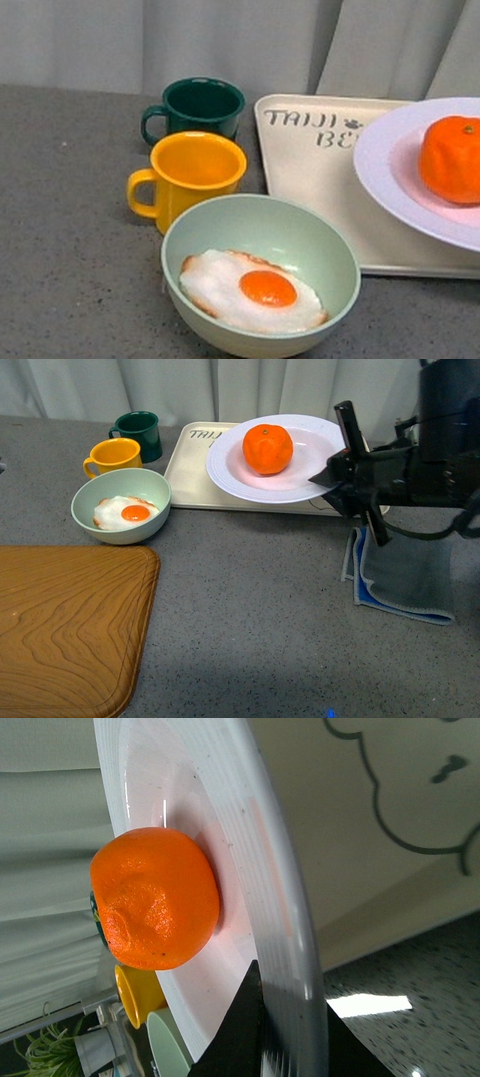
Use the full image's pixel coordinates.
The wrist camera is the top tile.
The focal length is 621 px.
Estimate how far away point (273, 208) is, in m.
0.471
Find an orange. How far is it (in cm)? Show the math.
Location: (465, 158)
Edges: (466, 116), (466, 206)
Apparent size = 206 - 116 = 90 px
Physical size: about 7.7 cm
Depth = focal length * physical size / apparent size = 621 * 7.7 / 90 = 53.1 cm
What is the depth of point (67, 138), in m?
0.636
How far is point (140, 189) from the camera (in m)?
0.542
